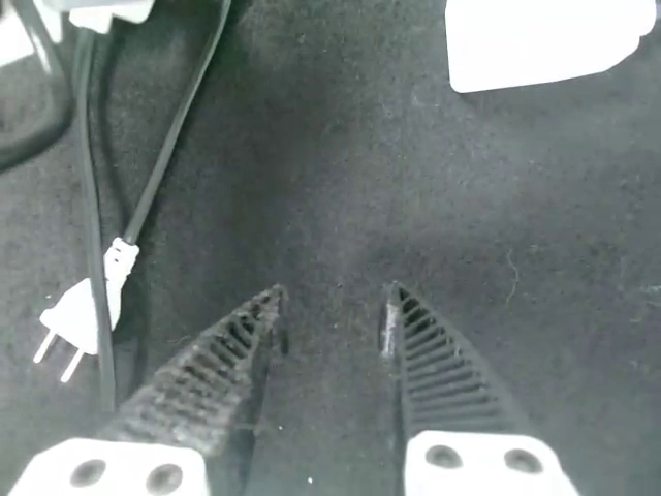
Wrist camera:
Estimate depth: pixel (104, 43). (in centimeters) approx. 16.2 cm
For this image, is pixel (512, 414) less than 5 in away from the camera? yes
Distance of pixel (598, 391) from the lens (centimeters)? approx. 15.0 cm
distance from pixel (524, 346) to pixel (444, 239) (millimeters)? approx. 43 mm
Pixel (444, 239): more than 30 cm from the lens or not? no
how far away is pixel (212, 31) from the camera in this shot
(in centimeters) approx. 15.8 cm
